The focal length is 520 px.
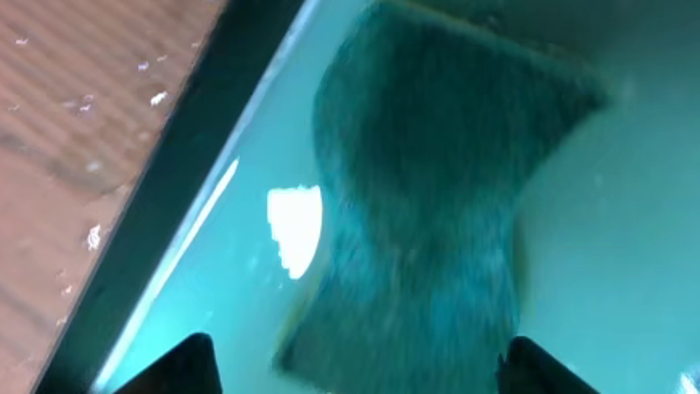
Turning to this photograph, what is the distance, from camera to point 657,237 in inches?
6.01

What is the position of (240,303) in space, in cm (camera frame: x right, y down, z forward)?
(-3.8, 3.7, 18.2)

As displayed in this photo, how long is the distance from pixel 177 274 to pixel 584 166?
13.7cm

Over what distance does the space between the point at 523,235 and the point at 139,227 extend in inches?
4.88

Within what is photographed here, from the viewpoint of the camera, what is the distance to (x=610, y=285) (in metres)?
0.159

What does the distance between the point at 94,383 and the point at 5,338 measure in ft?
0.141

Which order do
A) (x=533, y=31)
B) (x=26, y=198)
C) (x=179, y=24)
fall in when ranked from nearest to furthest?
(x=533, y=31), (x=179, y=24), (x=26, y=198)

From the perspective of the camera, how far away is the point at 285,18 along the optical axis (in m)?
0.152

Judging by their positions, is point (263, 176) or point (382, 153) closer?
point (382, 153)

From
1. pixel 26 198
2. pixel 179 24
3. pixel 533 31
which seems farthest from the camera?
pixel 26 198

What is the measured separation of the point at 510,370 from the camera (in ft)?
0.301

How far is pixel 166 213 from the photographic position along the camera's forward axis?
0.574ft

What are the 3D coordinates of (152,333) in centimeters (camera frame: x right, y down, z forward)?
(-7.2, 4.9, 19.2)

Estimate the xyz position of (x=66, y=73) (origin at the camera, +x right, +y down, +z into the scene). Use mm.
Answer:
(-95, -42, 174)

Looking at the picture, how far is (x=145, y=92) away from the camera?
0.171m

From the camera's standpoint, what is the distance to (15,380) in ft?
0.710

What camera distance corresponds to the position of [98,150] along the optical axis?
0.180 metres

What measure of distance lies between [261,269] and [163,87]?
0.223ft

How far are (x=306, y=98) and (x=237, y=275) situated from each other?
0.065 m

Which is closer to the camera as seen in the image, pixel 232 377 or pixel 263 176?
pixel 263 176

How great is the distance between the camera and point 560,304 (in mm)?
164

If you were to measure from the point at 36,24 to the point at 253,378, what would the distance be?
0.141 meters
